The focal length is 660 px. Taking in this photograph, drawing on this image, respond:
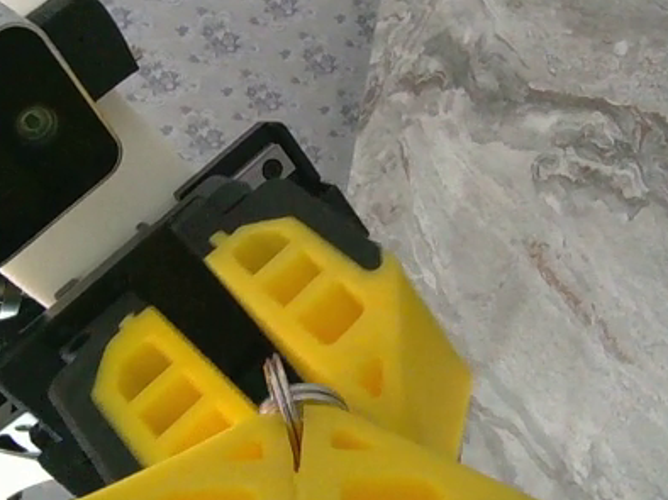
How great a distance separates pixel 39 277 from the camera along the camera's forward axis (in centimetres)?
17.0

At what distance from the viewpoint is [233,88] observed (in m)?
0.78

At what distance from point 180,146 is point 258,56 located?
0.474 feet

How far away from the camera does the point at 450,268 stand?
59.6cm

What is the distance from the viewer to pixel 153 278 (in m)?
0.15

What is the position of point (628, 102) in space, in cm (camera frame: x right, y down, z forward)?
(19.3, -9.7, 44.0)

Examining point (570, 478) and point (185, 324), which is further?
point (570, 478)

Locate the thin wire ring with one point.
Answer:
(295,388)

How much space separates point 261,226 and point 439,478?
7.6 centimetres

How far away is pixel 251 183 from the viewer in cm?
17.4

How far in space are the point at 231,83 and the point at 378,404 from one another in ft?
2.35

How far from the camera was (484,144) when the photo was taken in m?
0.57

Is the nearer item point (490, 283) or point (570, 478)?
point (570, 478)

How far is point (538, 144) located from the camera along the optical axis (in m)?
0.51

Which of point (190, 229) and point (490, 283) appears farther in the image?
point (490, 283)

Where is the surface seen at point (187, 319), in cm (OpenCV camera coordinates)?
(-3.6, 1.7, 16.1)

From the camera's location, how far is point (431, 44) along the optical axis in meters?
0.65

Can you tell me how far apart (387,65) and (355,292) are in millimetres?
640
